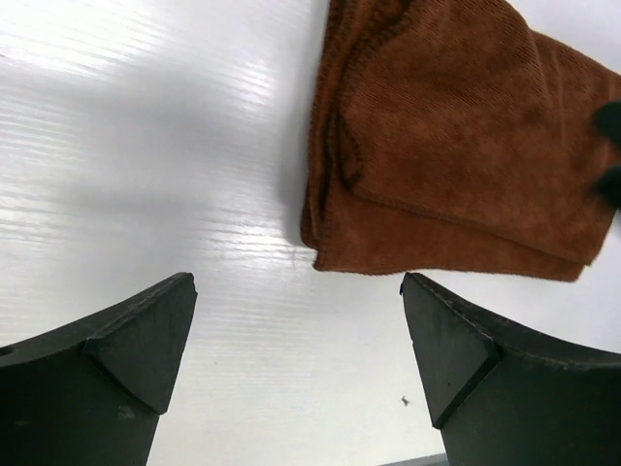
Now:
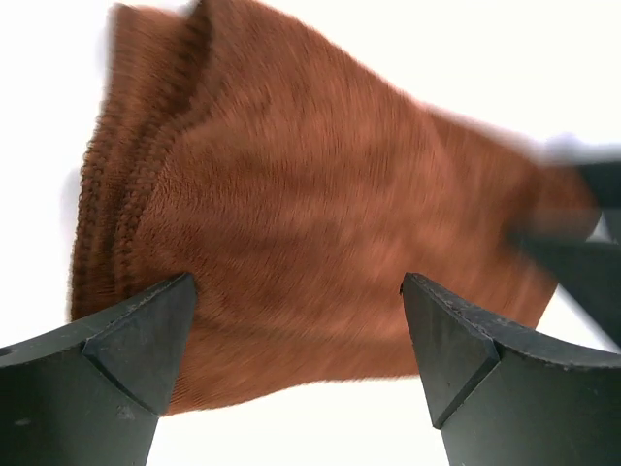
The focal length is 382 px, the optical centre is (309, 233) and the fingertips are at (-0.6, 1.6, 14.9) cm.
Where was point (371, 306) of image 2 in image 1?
[482, 195]
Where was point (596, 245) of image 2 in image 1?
out of view
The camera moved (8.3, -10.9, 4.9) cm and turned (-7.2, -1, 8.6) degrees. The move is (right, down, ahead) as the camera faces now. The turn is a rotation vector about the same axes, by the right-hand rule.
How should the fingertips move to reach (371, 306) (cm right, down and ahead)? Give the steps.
Same point in image 1: (482, 195)
Lens distortion: small
Without the rotation = (482, 195) rotated by (7.2, 1, -8.6) degrees = (483, 118)
Shift in y = 118 - 306 = -188 px
Pixels from centre = 118 - 233 = -115 px
Depth = (focal length * move down - pixels from centre * move ahead) / shift = (382 * (-10.9) - (-115) * 4.9) / (-188) = (-4163.8 - (-563.5)) / (-188) = -3600.3 / (-188) = 19.2 cm
Right of the camera = (x - centre x) * depth / focal length = (371 - 309) * 19.2 / 382 = 3.1 cm
Down from the camera = (y - centre y) * depth / focal length = (306 - 233) * 19.2 / 382 = 3.7 cm
From the fingertips = (right, down, depth) - fingertips = (3.1, 3.7, 19.2) - (-0.6, 1.6, 14.9) = (3.7, 2.1, 4.3) cm
Would the fingertips close on that exact spot? no
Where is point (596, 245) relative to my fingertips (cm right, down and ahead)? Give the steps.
Same point in image 1: out of view, so can't triangulate
Estimated depth ≈ 14.9 cm
Right of the camera ≈ 11.5 cm
Down from the camera ≈ 0.5 cm
From the fingertips = (right, down, depth) - fingertips = (11.5, 0.5, 14.9) - (-0.6, 1.6, 14.9) = (12.1, -1.1, 0.0) cm
Would the fingertips close on that exact spot? no
